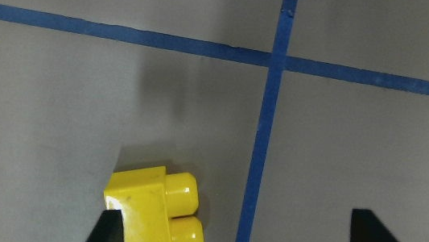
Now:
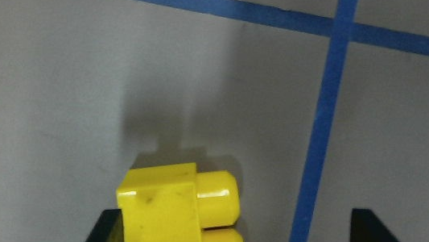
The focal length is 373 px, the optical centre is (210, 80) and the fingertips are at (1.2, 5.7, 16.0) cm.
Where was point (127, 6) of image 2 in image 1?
[109, 45]
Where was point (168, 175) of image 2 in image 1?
[143, 177]
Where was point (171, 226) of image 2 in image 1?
[145, 217]
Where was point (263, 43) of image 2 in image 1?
[217, 73]
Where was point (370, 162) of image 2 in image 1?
[301, 163]
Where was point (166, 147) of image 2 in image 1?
[140, 153]
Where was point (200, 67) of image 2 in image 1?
[167, 92]
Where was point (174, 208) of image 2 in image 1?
[148, 203]
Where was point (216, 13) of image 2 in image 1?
[180, 49]
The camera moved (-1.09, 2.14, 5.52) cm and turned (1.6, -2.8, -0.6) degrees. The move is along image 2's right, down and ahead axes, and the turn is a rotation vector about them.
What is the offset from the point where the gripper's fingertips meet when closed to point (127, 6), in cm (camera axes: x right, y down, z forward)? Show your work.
In image 1: (109, 45)
Lens distortion: small
Corrected for the turn = (109, 45) rotated by (-1.6, 2.8, 0.6) degrees = (129, 55)
Shift in y = 55 − 6 = 49 px
Pixels from centre = 55 − 80 = -25 px
Depth = (focal length × move down − pixels from centre × move ahead) ÷ shift = (373 × 2.14 − (-25) × 5.52) ÷ 49 = (798.22 − (-138)) ÷ 49 = 936.22 ÷ 49 = 19.1 cm
Right of the camera = (x − centre x) × depth ÷ focal length = (127 − 210) × 19.1 ÷ 373 = -4.3 cm
Down from the camera = (y − centre y) × depth ÷ focal length = (6 − 80) × 19.1 ÷ 373 = -3.8 cm
From the fingertips = (right, down, depth) − fingertips = (-4.3, -3.8, 19.1) − (1.2, 5.7, 16.0) = (-5.5, -9.5, 3.1) cm
Would the fingertips close on that exact spot? no
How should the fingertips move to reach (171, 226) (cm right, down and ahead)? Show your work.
In image 1: (145, 217)
Lens distortion: small
Corrected for the turn = (145, 217) rotated by (-1.6, 2.8, 0.6) degrees = (162, 227)
Shift in x = 162 − 171 = -9 px, too small to triangulate
Depth by eye ≈ 17.7 cm
Right of the camera = (x − centre x) × depth ÷ focal length = (171 − 210) × 17.7 ÷ 373 = -1.9 cm
Down from the camera = (y − centre y) × depth ÷ focal length = (226 − 80) × 17.7 ÷ 373 = 6.9 cm
From the fingertips = (right, down, depth) − fingertips = (-1.9, 6.9, 17.7) − (1.2, 5.7, 16.0) = (-3.1, 1.2, 1.7) cm
Would the fingertips close on that exact spot? no
